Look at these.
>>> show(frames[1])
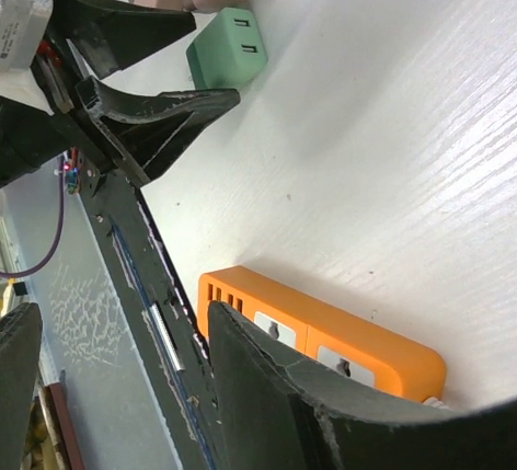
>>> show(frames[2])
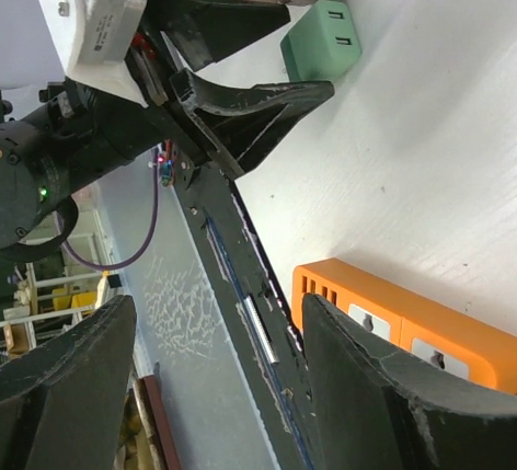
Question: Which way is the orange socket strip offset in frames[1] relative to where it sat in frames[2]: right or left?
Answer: left

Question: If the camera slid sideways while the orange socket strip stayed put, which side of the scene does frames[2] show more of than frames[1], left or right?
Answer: left

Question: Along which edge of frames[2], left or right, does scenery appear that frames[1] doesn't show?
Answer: left

